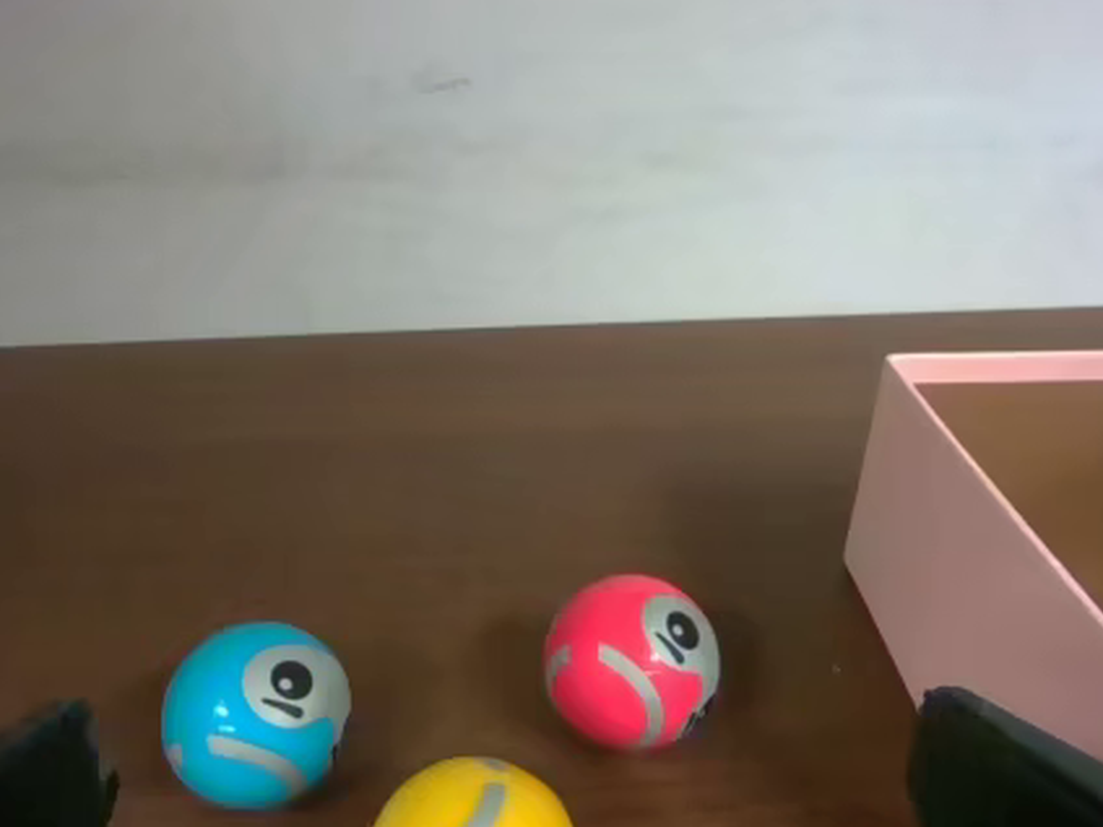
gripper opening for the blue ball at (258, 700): 5.4 centimetres
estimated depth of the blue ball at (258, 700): 25.1 centimetres
